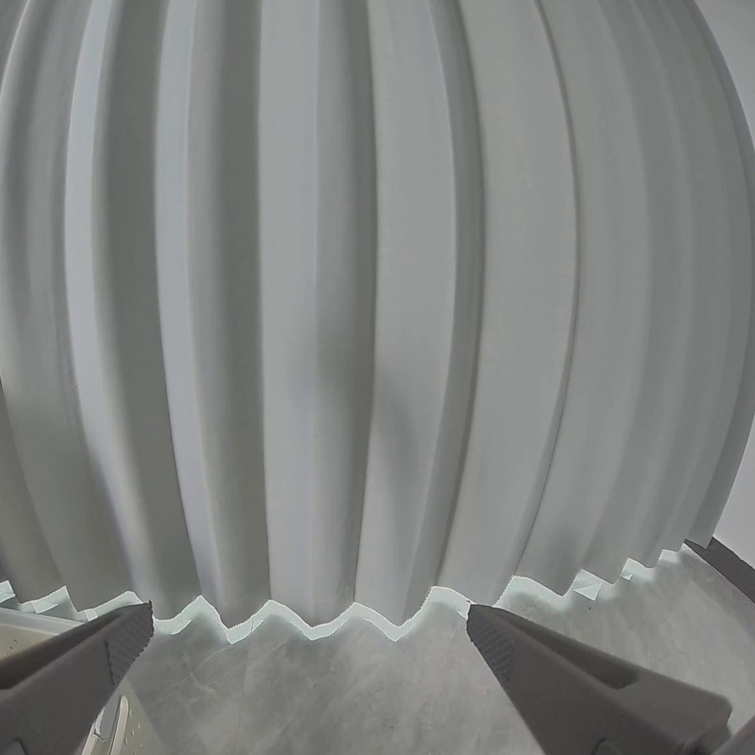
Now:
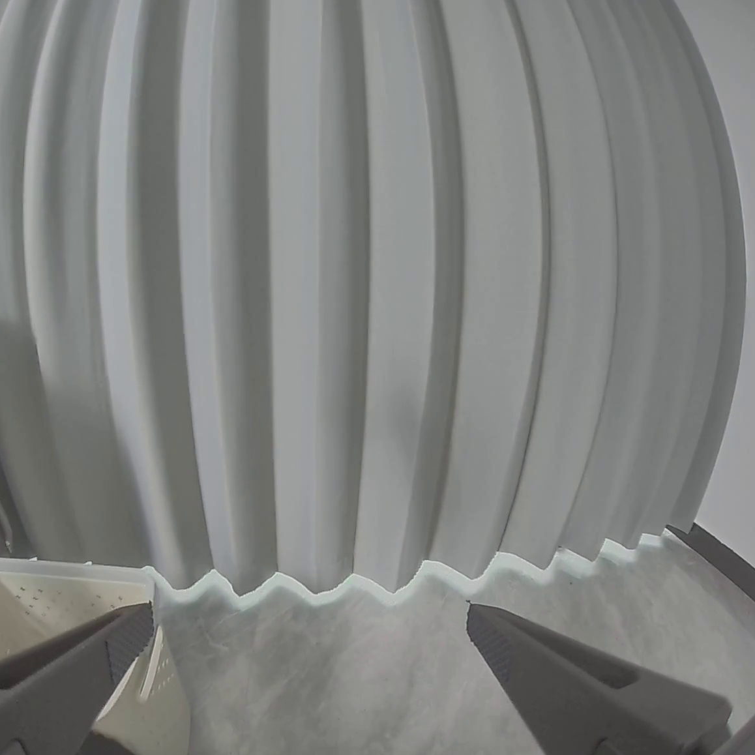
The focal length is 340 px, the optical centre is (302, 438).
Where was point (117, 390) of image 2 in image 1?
[85, 400]
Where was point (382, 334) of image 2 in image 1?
[391, 334]
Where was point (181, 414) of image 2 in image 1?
[157, 428]
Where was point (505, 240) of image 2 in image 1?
[533, 227]
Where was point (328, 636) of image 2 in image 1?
[327, 677]
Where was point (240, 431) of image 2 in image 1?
[223, 449]
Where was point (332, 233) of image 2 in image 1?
[333, 213]
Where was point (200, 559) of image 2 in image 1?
[183, 588]
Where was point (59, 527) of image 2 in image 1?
[30, 548]
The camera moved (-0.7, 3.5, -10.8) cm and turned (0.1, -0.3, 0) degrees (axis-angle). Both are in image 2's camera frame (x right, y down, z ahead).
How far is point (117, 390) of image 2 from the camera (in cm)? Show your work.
Match in image 1: (85, 400)
Lens distortion: too large to triangulate
Depth by eye ~ 73.2 cm
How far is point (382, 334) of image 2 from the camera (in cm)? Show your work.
Match in image 1: (391, 334)
Lens distortion: small
Without the rotation = (391, 334) rotated by (-0.1, 0.3, 0) degrees = (393, 335)
Shift in x = 393 - 382 = 11 px
Pixels from centre = 393 - 302 = 91 px
Depth = (focal length * move right - pixels from centre * move ahead) / shift = (340 * (-0.7) - 91 * (-10.8)) / 11 = (-238 - (-982.8)) / 11 = 744.8 / 11 = 67.7 cm
